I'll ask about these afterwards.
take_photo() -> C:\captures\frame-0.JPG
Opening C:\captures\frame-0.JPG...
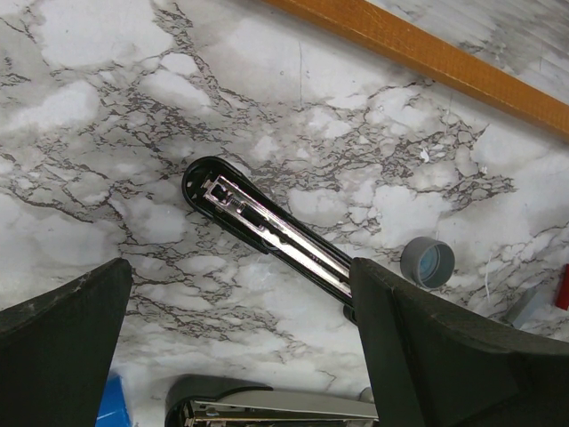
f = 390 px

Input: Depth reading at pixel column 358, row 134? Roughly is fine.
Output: roughly 9 inches
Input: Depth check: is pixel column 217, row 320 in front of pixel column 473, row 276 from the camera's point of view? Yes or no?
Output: yes
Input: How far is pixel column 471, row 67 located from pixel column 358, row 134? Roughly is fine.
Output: roughly 3 inches
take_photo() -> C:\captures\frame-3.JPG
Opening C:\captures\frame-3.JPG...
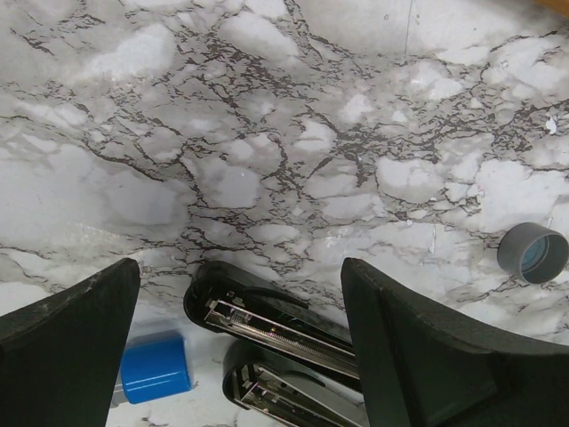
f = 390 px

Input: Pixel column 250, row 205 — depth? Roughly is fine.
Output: roughly 8 inches
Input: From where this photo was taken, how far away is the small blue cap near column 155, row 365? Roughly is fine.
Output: roughly 7 inches
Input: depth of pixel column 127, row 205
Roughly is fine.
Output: roughly 7 inches
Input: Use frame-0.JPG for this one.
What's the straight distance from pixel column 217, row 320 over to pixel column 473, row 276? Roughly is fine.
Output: roughly 8 inches
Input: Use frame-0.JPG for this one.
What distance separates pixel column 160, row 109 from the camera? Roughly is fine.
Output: roughly 7 inches
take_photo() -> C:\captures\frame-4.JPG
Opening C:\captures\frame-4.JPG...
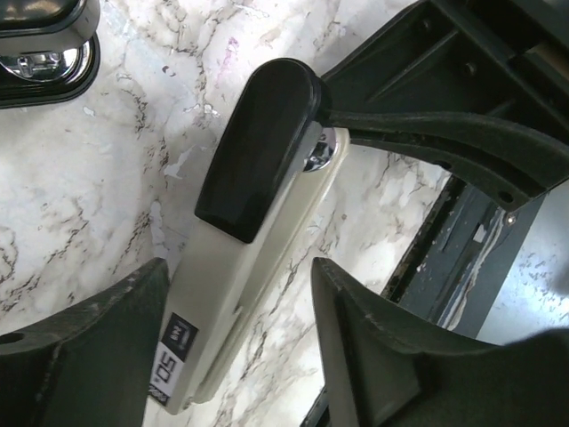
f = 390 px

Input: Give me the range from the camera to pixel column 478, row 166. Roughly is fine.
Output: roughly 7 inches
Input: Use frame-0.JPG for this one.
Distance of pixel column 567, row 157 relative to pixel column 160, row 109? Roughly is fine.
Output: roughly 12 inches
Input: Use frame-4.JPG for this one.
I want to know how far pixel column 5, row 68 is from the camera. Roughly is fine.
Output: roughly 5 inches
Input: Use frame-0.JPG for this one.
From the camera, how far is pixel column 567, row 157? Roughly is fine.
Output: roughly 12 inches
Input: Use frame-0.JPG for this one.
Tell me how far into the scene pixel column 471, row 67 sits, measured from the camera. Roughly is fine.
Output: roughly 9 inches
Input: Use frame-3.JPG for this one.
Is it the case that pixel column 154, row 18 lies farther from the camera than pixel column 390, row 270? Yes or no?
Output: no
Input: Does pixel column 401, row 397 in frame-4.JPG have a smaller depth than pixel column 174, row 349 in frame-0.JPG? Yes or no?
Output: yes
